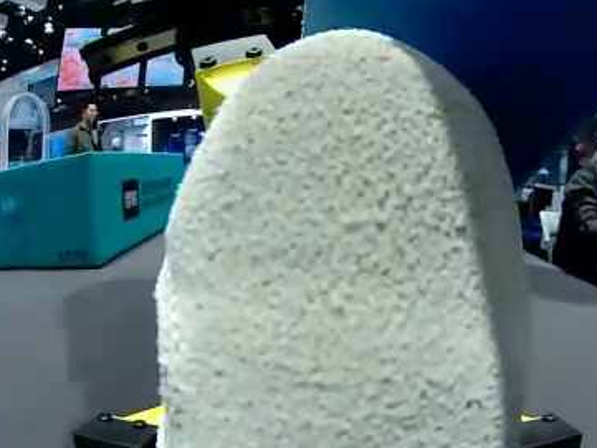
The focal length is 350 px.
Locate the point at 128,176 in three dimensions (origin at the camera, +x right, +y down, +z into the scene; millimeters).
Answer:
(-246, -75, 461)

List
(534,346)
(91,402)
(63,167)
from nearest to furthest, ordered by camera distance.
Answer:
1. (91,402)
2. (534,346)
3. (63,167)

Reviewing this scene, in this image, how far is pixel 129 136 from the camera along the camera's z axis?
4604mm

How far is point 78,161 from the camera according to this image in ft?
1.165

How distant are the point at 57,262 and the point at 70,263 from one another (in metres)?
0.024

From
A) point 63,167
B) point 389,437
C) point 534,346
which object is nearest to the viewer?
point 389,437

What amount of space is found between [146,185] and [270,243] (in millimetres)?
544

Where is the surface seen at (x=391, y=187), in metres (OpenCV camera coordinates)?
(0.012, -0.005, 0.045)

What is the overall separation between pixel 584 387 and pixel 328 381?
207 mm

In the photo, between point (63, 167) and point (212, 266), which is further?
point (63, 167)

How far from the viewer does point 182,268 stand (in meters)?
0.050

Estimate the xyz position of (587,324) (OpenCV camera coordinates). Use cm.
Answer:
(25.1, 8.0, 21.9)

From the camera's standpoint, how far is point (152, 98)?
15.303 ft

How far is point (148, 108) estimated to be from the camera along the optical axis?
468.7 cm

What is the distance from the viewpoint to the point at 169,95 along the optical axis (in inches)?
182.49

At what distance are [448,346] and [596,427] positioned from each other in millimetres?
167

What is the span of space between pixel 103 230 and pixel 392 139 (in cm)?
43.3

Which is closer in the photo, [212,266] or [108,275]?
[212,266]

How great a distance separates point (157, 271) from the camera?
0.374m

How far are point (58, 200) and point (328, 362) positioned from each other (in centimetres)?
44.7

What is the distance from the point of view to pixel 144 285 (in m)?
0.330

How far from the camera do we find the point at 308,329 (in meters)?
0.043
